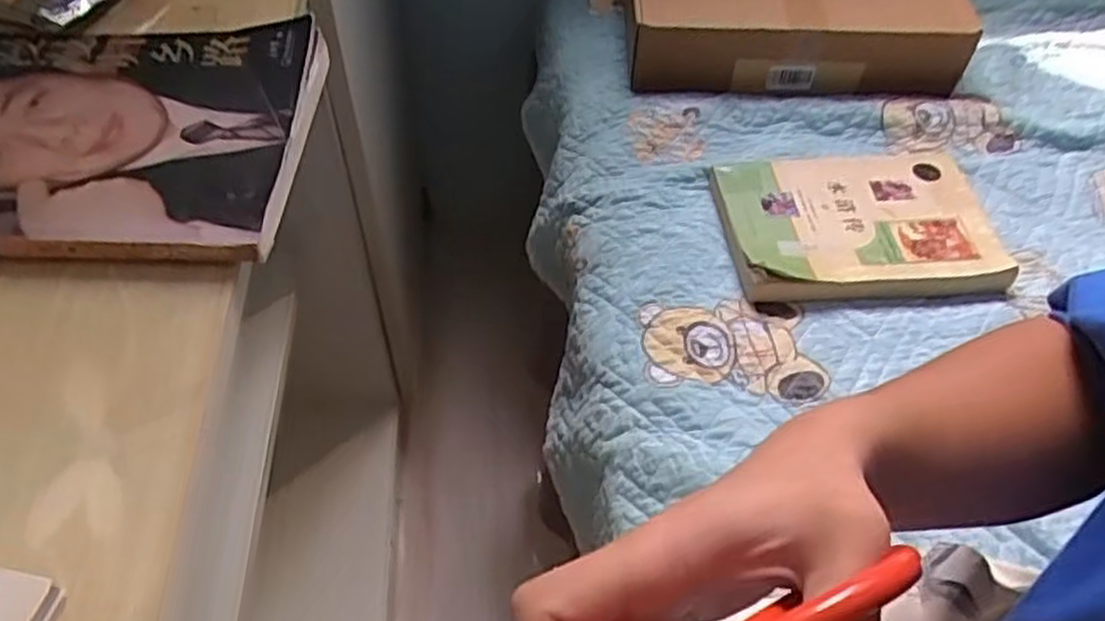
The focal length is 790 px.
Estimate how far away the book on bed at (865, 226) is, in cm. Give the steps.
Endpoints: (724, 234), (991, 223)
Real size ≈ 25.1 cm
Apparent size = √((991 − 724)² + (234 − 223)²) = 267 px
Distance = focal length × real size ÷ apparent size = 790 × 25.1 ÷ 267 = 74.3 cm
